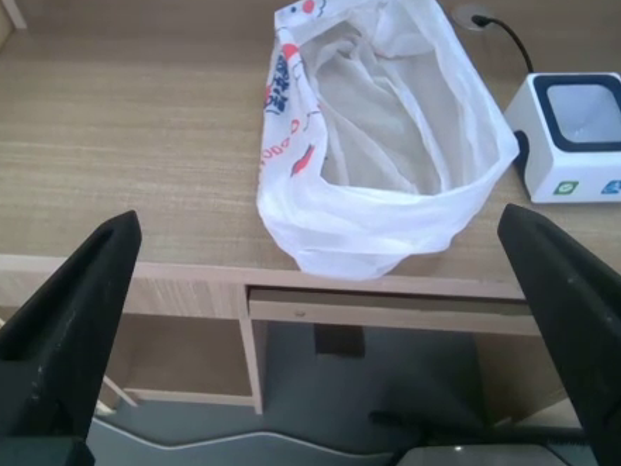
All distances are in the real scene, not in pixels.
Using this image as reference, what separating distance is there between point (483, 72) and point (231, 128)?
0.994 ft

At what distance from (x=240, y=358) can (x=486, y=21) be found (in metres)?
0.698

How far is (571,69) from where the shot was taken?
1.859 feet

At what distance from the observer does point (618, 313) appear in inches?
3.71

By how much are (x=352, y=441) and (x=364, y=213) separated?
2.534 ft

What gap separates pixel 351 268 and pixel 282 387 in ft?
2.333

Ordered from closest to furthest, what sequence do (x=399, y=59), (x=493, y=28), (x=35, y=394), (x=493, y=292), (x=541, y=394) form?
1. (x=35, y=394)
2. (x=493, y=292)
3. (x=399, y=59)
4. (x=493, y=28)
5. (x=541, y=394)

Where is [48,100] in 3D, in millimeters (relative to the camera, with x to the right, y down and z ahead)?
(-275, -139, 463)

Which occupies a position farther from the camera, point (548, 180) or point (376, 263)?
point (548, 180)

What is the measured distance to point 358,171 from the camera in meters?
0.430

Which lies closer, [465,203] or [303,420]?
[465,203]

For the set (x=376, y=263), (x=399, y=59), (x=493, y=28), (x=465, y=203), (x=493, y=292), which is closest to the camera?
(x=465, y=203)

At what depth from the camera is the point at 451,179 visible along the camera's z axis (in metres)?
0.405

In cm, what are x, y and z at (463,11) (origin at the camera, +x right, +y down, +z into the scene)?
(19.4, -28.2, 60.7)

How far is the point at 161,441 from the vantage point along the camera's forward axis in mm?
901

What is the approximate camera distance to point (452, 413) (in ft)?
3.247

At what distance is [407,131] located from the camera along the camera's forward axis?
17.68 inches

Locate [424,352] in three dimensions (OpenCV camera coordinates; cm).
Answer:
(25.6, 27.2, 106.1)

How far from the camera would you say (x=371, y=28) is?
52.1cm

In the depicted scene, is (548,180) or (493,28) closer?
(548,180)

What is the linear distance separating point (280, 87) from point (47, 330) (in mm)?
384

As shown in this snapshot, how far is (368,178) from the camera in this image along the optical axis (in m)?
0.423

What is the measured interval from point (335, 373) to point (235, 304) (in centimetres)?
61.4
